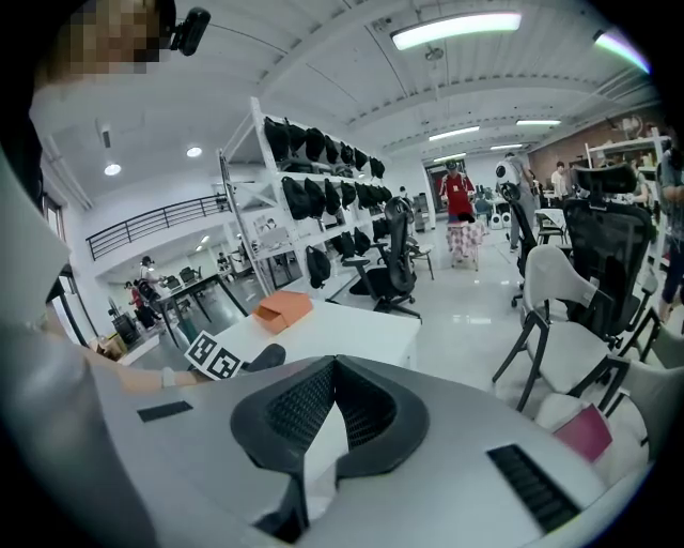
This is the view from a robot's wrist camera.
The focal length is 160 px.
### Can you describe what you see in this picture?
A fisheye view of a bright, busy indoor workspace, with a grey device in the foreground, a white table, office chairs, shelves of black items and several people in the background.

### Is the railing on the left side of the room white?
No, it's black.

### Give me the range from the camera to the spot at pixel [267, 355]. Round it. Tell me briefly.
The spot at pixel [267, 355] sits 39 cm from the camera.

### What's the camera's distance to the spot at pixel [327, 272]? Round it. Use a full sentence.
The spot at pixel [327, 272] has a depth from the camera of 96 cm.

### So how far away from us is the spot at pixel [290, 299] in this picture? Round it. Use a full sentence.
From the look of it, the spot at pixel [290, 299] is 68 cm from the camera.

### Need depth of the spot at pixel [378, 189] from the camera. Round it. Use a full sentence.
Looking through the camera, the spot at pixel [378, 189] is about 179 cm away.

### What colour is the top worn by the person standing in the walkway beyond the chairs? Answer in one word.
Red

